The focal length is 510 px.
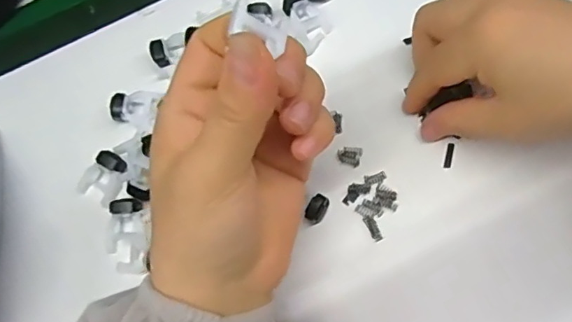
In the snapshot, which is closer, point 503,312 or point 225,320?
point 225,320

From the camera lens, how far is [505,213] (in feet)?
0.903

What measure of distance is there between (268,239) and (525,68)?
5.32 inches

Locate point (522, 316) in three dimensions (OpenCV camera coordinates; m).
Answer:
(0.131, 0.086, 0.268)

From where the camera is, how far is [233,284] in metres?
0.214

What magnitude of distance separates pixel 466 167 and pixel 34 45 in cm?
29.0

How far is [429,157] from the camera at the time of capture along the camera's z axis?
289mm

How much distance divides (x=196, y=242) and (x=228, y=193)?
0.024m

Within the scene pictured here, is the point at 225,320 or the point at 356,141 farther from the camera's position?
the point at 356,141

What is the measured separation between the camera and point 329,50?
1.033ft

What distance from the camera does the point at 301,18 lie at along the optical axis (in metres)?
0.320

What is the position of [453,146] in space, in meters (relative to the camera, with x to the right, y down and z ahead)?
(0.098, -0.008, 0.287)

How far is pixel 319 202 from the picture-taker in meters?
0.284

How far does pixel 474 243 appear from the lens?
0.912 ft

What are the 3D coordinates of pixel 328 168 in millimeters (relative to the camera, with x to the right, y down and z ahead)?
(26, 4, 295)

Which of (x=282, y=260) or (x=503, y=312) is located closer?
(x=282, y=260)

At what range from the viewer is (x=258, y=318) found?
0.223 metres

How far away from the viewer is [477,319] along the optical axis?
27.2 centimetres

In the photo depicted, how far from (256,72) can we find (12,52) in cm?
26.2

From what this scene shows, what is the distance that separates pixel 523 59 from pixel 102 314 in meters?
0.210

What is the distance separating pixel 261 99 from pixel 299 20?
155mm
